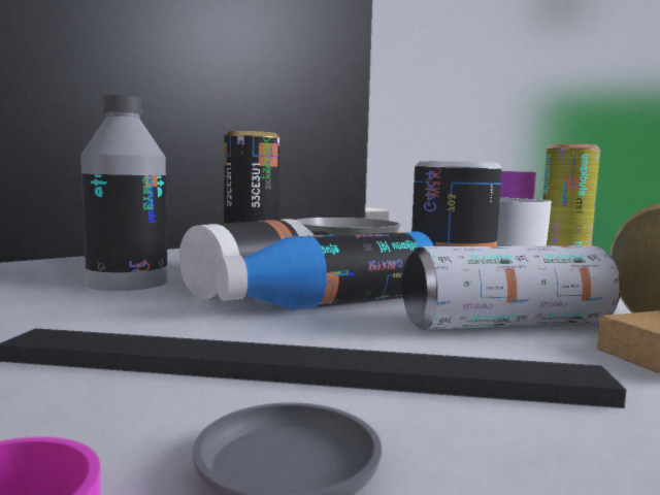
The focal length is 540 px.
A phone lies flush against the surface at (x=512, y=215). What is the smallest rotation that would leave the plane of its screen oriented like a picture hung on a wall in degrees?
around 1°
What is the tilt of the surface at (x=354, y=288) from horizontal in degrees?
around 69°
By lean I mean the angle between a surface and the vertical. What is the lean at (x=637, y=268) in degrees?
around 0°
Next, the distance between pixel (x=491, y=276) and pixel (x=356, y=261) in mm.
around 96mm
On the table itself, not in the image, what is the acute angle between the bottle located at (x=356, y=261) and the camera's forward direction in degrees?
around 61°
